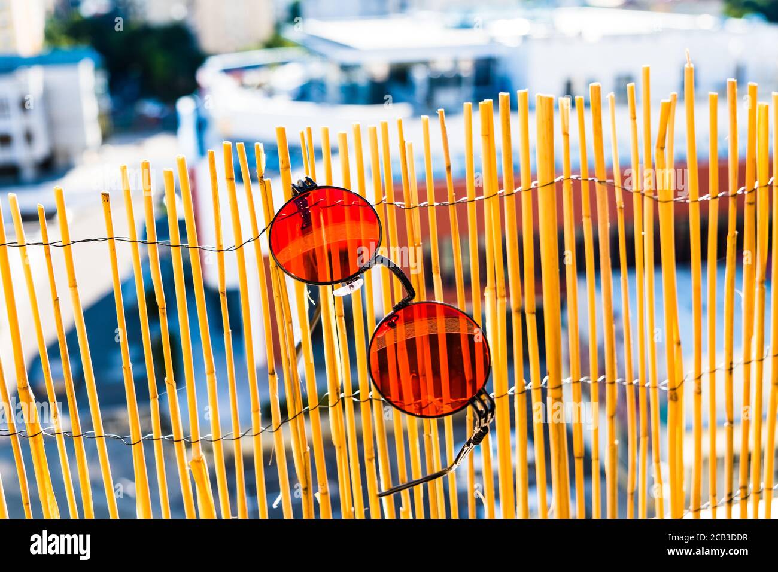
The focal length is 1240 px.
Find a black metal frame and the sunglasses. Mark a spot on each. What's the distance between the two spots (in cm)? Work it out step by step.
Black metal frame: at (480, 396), depth ≈ 50.5 cm
Sunglasses: at (410, 333), depth ≈ 50.1 cm
Gap in the image plane ≈ 3.9 cm
Depth gap = 50.5 − 50.1 = 0.4 cm
Distance = √(gap in the image plane² + depth gap²) = √(3.9² + 0.4²) = 3.9 cm
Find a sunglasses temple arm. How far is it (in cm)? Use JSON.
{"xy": [448, 469], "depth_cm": 50.5}
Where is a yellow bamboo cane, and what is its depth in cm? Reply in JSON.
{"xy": [695, 280], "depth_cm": 54.9}
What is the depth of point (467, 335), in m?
0.50
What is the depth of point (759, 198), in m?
0.55
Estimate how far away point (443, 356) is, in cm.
50.6
